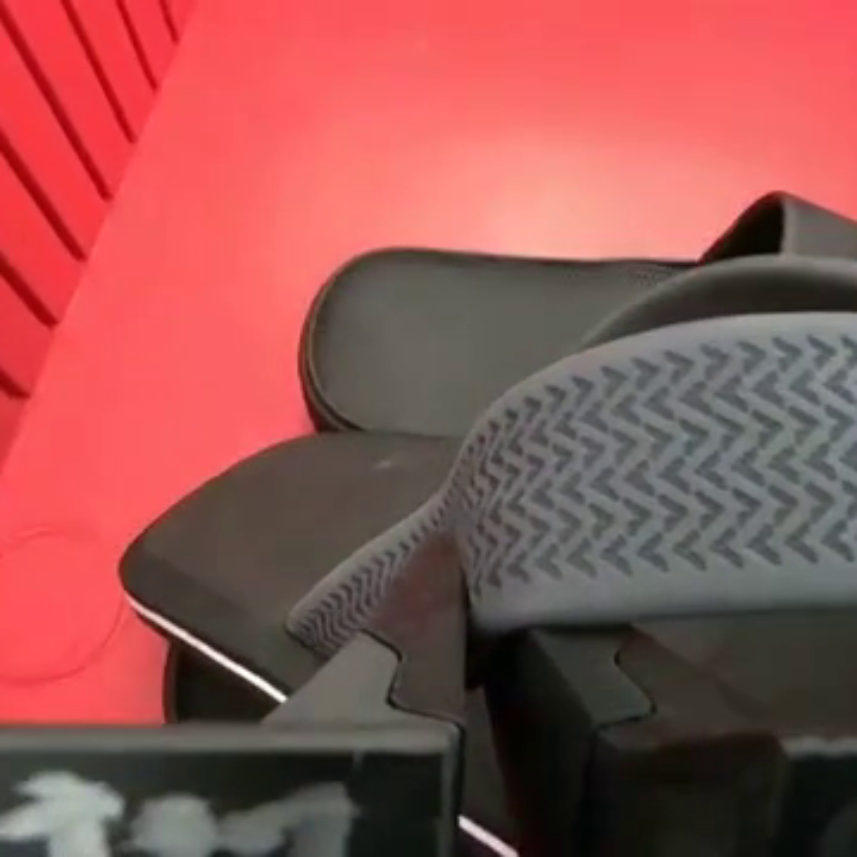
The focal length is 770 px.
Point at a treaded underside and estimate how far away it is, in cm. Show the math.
Location: (753, 463)
Edge pixels: (699, 323), (723, 610)
Apparent span = sqrt((723 - 699)^2 + (610 - 323)^2) = 288 px
True span: about 3.1 cm
Depth = focal length * true span / apparent span = 770 * 3.1 / 288 = 8.3 cm
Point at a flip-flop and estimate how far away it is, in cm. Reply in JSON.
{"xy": [434, 324], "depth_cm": 25.8}
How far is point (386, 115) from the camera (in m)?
0.32
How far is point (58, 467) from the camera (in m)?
0.27
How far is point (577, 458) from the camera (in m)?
0.09
